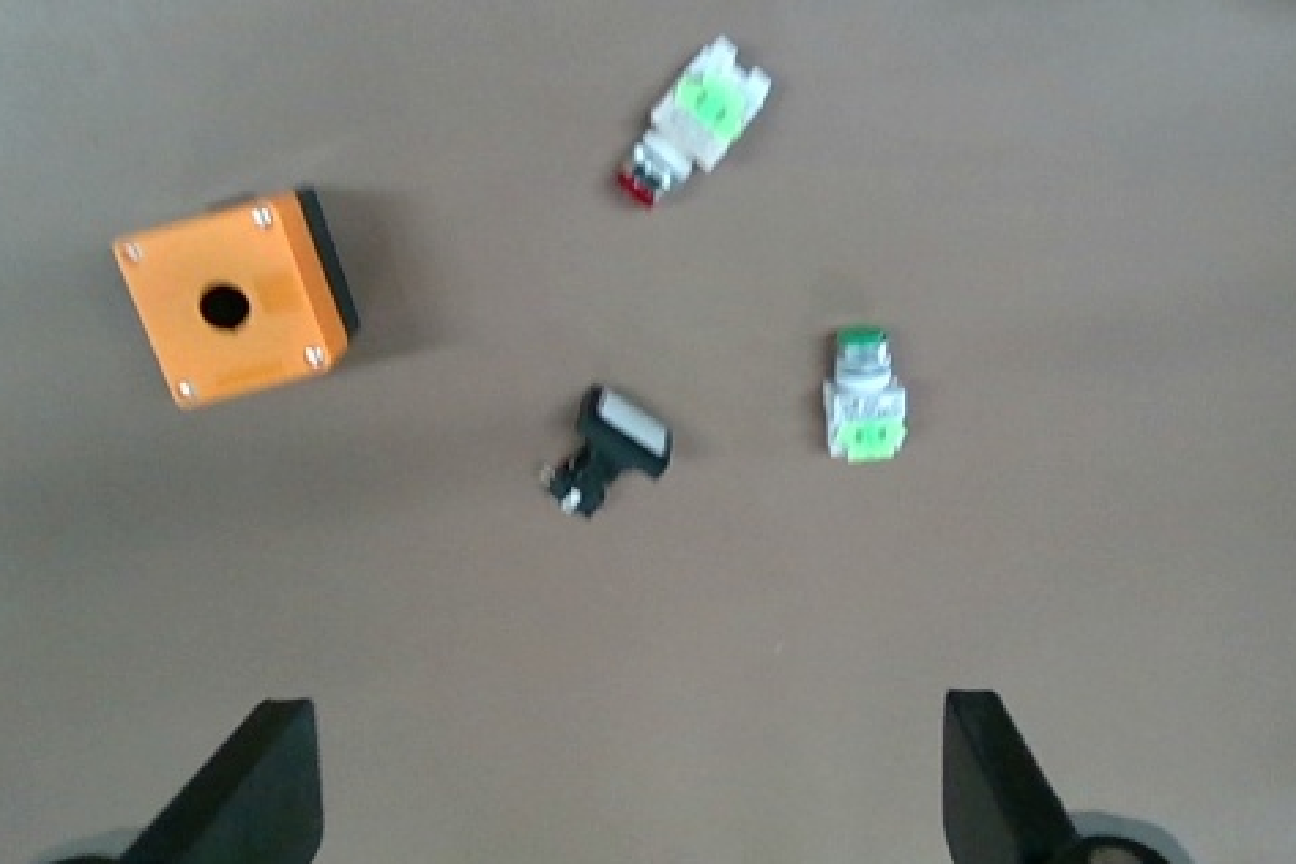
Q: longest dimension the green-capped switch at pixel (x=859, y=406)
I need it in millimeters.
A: 69 mm
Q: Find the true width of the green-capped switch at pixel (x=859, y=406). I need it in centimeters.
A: 4.3 cm
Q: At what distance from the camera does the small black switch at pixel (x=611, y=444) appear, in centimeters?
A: 52.1 cm
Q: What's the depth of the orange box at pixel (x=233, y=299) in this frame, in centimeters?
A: 46.2 cm
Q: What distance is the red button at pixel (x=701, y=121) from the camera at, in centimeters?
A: 48.9 cm
